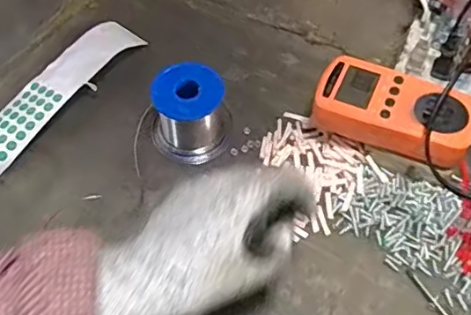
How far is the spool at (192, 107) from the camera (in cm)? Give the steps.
Endpoints: (189, 62), (189, 164)
True size: about 9.6 cm
Size in the image = 164 - 62 = 102 px
Focal length: about 530 px
Depth = focal length * true size / size in the image = 530 * 9.6 / 102 = 49.9 cm
